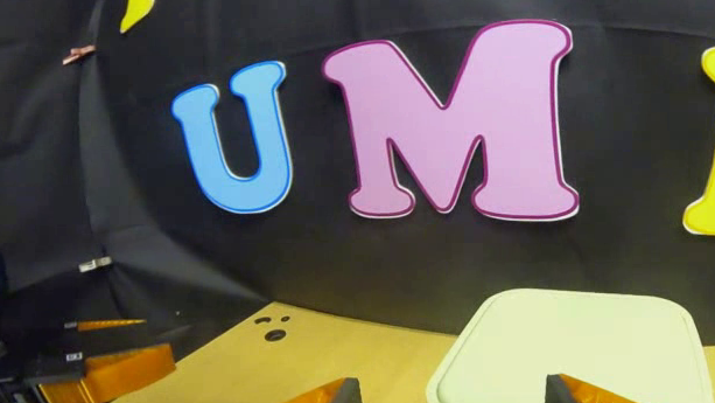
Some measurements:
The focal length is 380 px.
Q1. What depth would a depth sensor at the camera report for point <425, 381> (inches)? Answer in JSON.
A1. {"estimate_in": 22.8}

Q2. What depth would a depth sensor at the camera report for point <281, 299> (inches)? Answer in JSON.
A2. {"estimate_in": 36.6}

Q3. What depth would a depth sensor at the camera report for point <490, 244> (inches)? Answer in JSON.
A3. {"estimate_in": 20.7}

